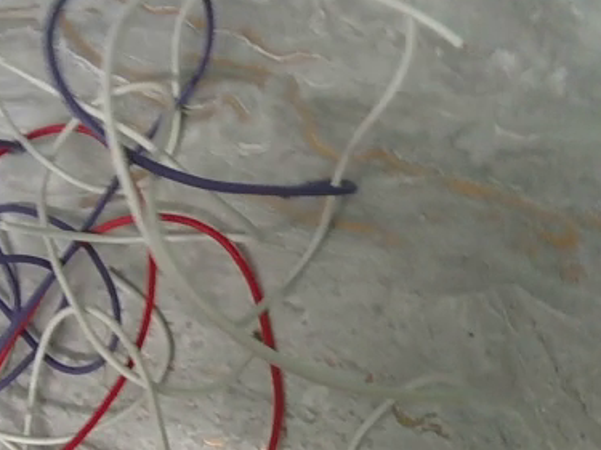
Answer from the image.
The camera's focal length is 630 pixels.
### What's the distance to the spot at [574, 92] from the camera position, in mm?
About 129 mm.

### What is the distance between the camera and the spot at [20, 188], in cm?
About 16.6 cm.

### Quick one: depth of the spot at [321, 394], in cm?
About 13.9 cm.

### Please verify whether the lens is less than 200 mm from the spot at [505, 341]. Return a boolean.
True

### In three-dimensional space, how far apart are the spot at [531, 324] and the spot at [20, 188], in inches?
About 5.2 in.

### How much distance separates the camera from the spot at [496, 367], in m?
About 0.128 m.

